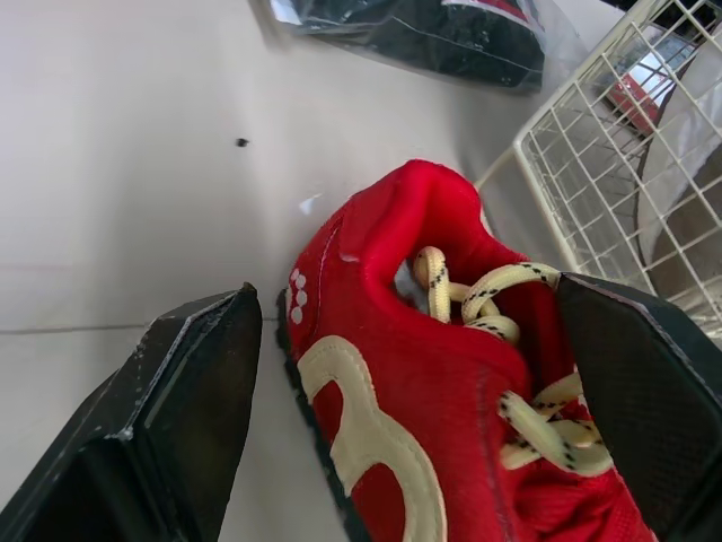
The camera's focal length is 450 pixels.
Find the distance between the spot at (646, 331) and the camera. Give it in centimeters. No need to be exact. Reply in plain English.
Measured from the camera, the spot at (646, 331) is 7 cm away.
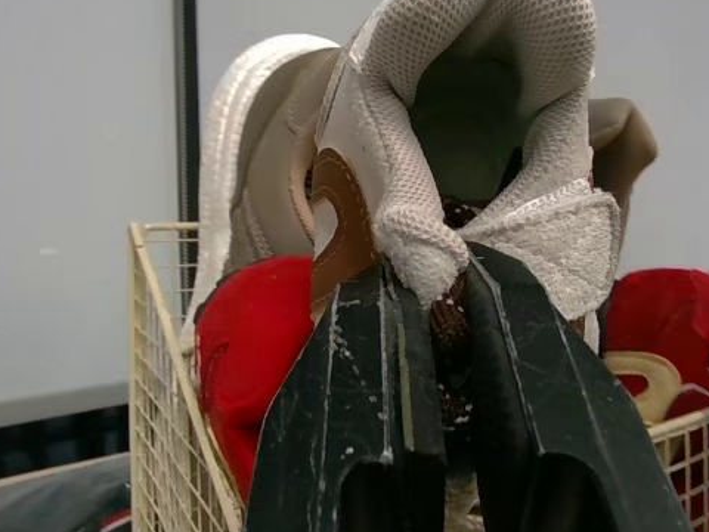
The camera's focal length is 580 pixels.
Find the distance between the spot at (244, 59) and the camera. Give it in centimeters. No need to be exact. Reply in plain English.
Measured from the camera, the spot at (244, 59) is 23 cm away.
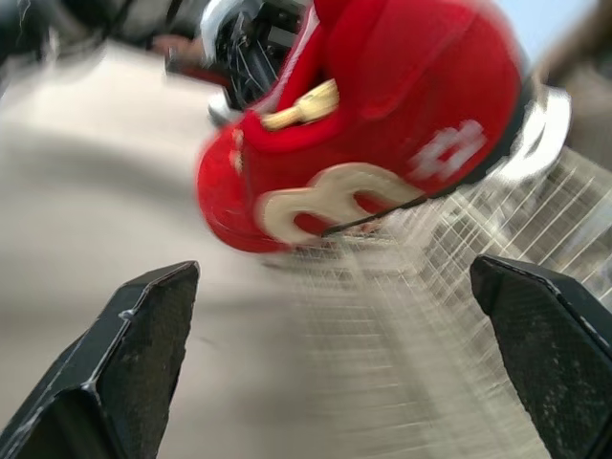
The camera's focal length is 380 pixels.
Find the distance between the spot at (18, 40) and the camera. Give it in centimeters. No need to be exact. Reply in plain English.
Measured from the camera, the spot at (18, 40) is 28 cm away.
